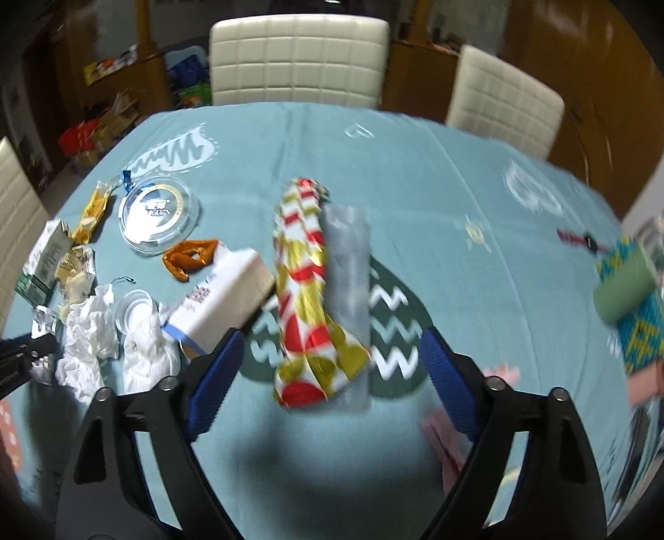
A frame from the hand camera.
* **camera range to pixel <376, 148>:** 33.1 centimetres
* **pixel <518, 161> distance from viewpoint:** 40.0 centimetres
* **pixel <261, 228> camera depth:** 22.9 centimetres
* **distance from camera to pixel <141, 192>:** 20.3 centimetres
